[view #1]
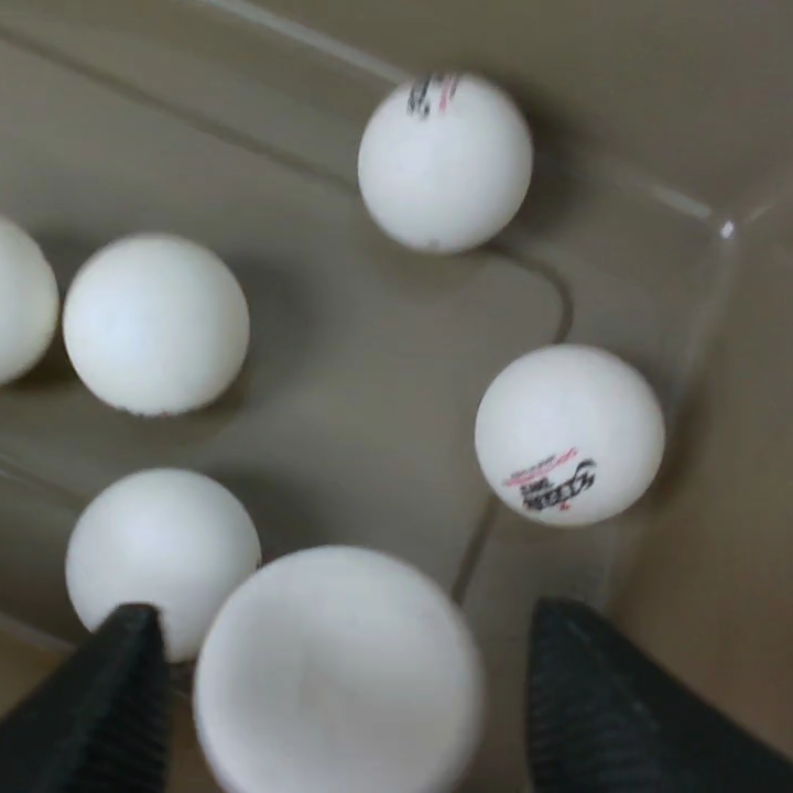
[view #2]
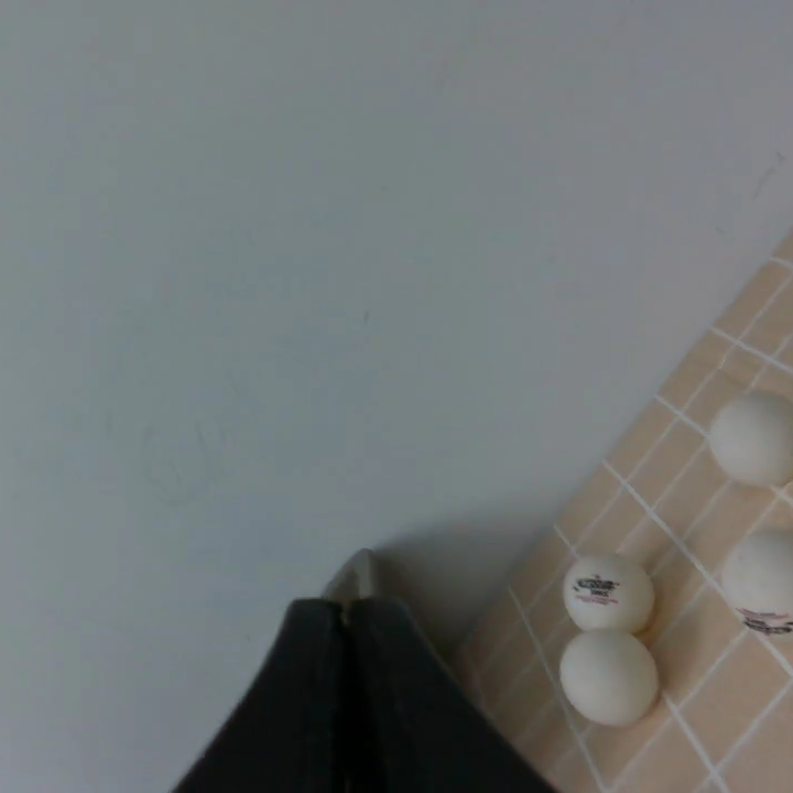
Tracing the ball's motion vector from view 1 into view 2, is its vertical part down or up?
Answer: down
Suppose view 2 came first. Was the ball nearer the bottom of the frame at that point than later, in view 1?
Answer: yes
